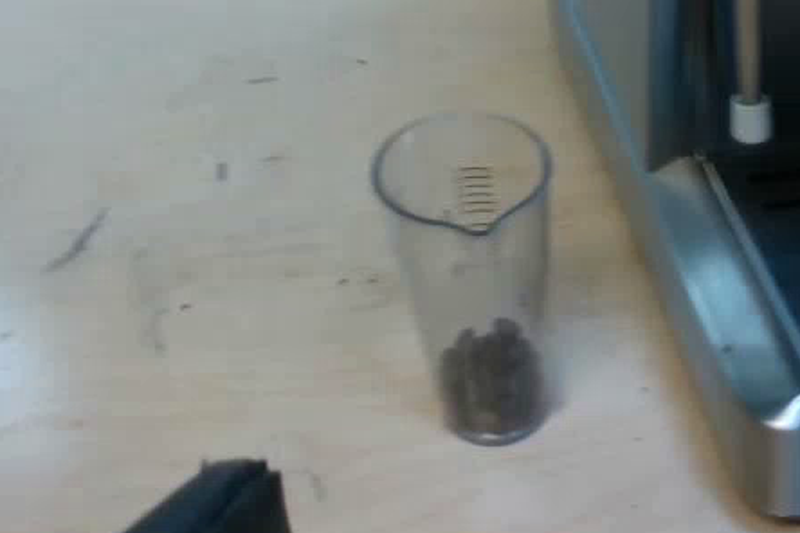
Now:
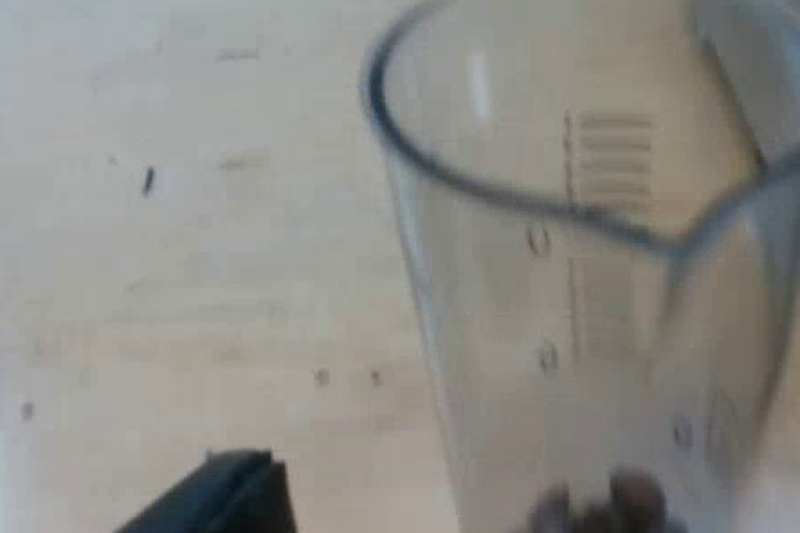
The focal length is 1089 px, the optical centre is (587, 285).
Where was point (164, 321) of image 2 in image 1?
[250, 256]
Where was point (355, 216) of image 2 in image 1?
[350, 188]
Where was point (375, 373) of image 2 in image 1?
[372, 280]
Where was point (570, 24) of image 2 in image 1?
[478, 46]
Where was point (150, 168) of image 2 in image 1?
[221, 164]
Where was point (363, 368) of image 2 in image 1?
[365, 277]
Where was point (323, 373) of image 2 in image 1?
[344, 281]
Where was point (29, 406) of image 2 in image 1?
[184, 304]
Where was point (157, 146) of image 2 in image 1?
[224, 148]
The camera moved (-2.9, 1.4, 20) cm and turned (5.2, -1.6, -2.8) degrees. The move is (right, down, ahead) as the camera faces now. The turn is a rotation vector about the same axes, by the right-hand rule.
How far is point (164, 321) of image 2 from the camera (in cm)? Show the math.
In image 1: (250, 256)
Lens distortion: small
Without the rotation = (250, 256) rotated by (-5.2, 1.6, 2.8) degrees = (282, 339)
Disparity in x = 282 − 164 = 118 px
Pixels from centre = 282 − 587 = -305 px
Depth = (focal length × move right − pixels from centre × move ahead) / disparity = (1089 × (-2.9) − (-305) × 20) / 118 = (-3158.1 − (-6100)) / 118 = 2941.9 / 118 = 24.9 cm
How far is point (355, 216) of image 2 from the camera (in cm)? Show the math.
In image 1: (350, 188)
Lens distortion: small
Without the rotation = (350, 188) rotated by (-5.2, 1.6, 2.8) degrees = (385, 277)
Disparity in y = 277 − 216 = 61 px
Pixels from centre = 277 − 285 = -8 px
Depth = (focal length × move down − pixels from centre × move ahead) / disparity = (1089 × 1.4 − (-8) × 20) / 61 = (1524.6 − (-160)) / 61 = 1684.6 / 61 = 27.6 cm
